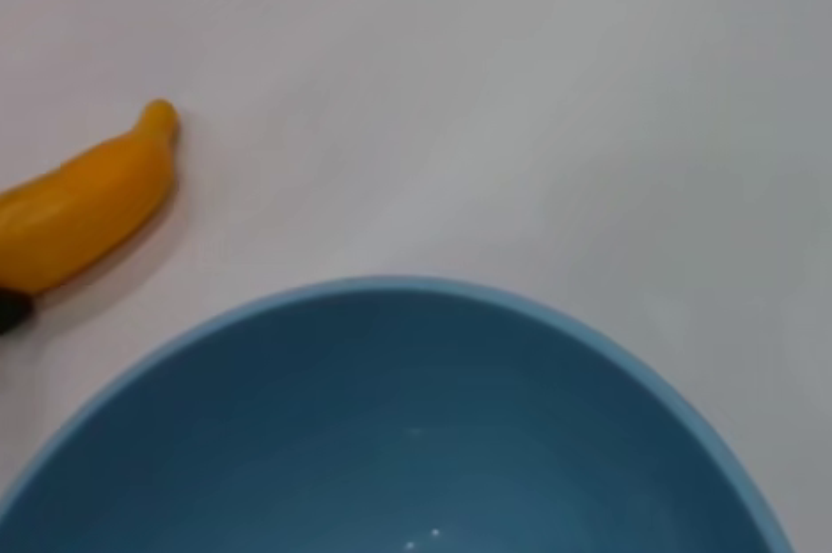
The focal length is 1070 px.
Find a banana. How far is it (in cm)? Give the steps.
Position in the image: (80, 210)
Opposite edges: (48, 173), (97, 264)
Span in the image = √((97 - 48)² + (264 - 173)²) = 103 px
True span ≈ 3.7 cm
Distance = focal length × true span / span in the image = 1070 × 3.7 / 103 = 38.4 cm
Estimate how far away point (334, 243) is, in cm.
40.3
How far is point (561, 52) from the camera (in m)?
0.471
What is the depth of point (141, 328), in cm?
38.3
